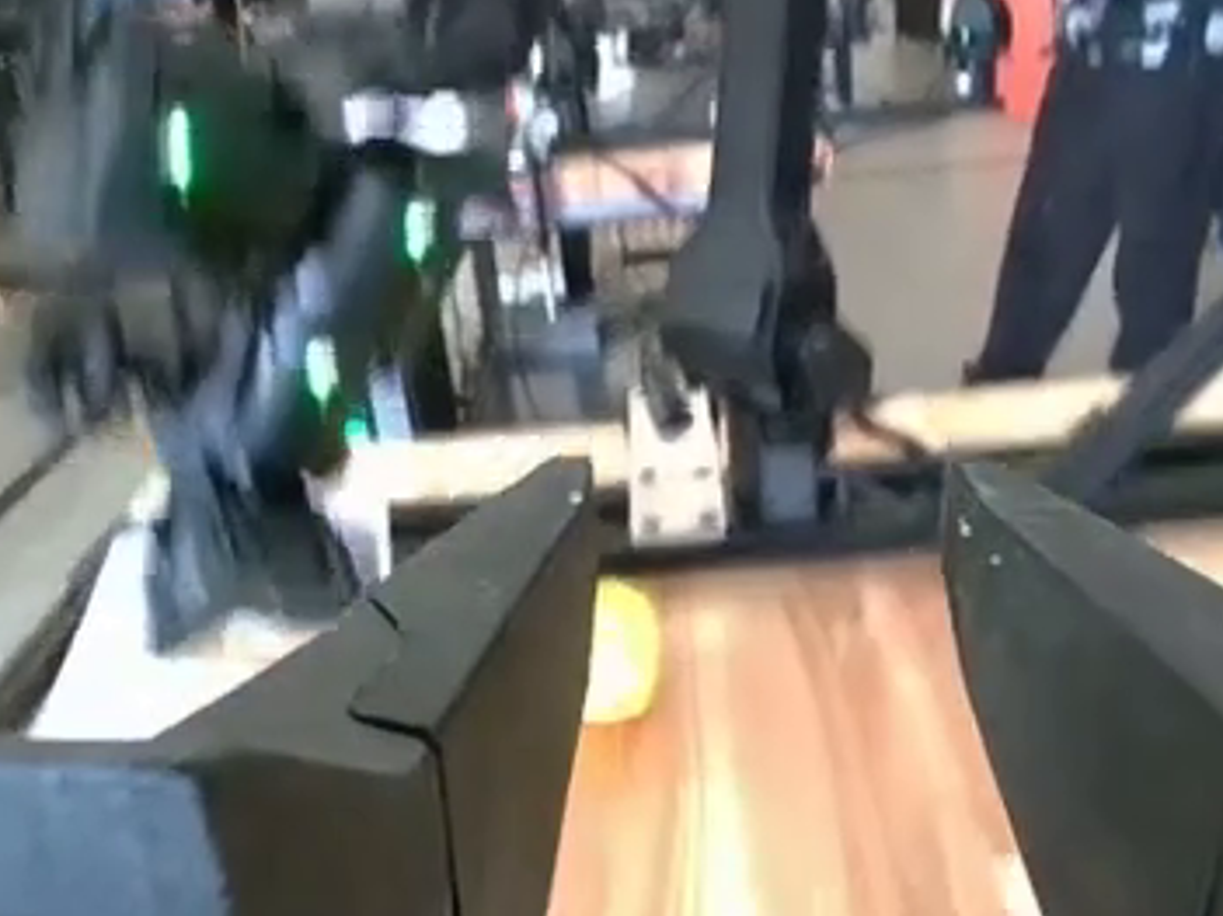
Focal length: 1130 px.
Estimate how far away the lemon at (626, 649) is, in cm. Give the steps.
Actual span: about 5.6 cm
Edge pixels: (619, 722), (633, 587)
Span in pixels = sqrt((633 - 619)^2 + (722 - 587)^2) = 136 px
Depth = focal length * actual span / span in pixels = 1130 * 5.6 / 136 = 46.5 cm
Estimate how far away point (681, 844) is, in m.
0.414
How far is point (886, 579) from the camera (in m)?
0.560
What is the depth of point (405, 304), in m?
0.380
